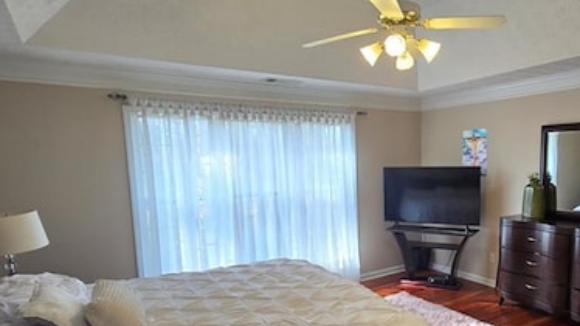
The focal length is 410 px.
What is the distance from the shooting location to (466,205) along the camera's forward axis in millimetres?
4238

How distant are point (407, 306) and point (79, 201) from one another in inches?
120

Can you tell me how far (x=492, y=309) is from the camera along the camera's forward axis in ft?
11.8

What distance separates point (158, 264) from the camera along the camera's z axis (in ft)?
13.0

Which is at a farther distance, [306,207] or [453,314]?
[306,207]

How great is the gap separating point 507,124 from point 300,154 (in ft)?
7.46

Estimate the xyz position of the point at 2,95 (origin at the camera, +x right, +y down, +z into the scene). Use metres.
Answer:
(-2.06, -0.47, 3.60)

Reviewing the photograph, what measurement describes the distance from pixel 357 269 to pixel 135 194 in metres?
2.51

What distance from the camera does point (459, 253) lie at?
4.51 meters

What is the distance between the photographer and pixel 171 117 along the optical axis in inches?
158

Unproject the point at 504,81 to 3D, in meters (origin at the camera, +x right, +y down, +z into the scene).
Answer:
(2.18, -0.83, 3.91)

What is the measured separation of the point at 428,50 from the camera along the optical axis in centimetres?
247

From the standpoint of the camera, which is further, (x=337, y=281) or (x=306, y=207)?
(x=306, y=207)

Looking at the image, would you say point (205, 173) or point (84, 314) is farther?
point (205, 173)

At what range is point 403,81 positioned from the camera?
456 centimetres

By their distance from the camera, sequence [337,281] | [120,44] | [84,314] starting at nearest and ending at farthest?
[84,314]
[337,281]
[120,44]

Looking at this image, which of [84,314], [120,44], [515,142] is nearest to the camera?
[84,314]

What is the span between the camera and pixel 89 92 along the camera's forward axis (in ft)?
12.6

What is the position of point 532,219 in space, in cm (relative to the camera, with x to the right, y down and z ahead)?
(233, 53, 354)

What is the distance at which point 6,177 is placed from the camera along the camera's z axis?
3.58 m

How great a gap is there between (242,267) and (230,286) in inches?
17.0

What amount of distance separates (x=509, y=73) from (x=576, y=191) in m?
1.28

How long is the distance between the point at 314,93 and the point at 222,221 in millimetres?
1672
